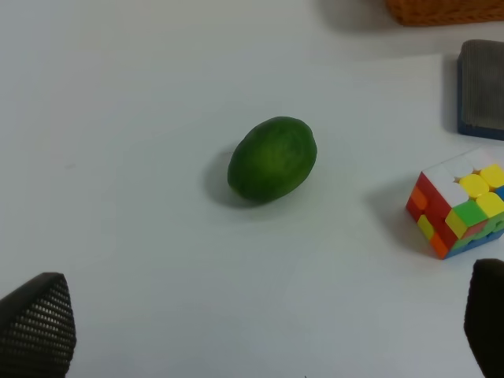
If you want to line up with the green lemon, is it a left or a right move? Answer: Right.
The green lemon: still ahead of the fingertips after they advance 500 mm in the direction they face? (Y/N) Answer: N.
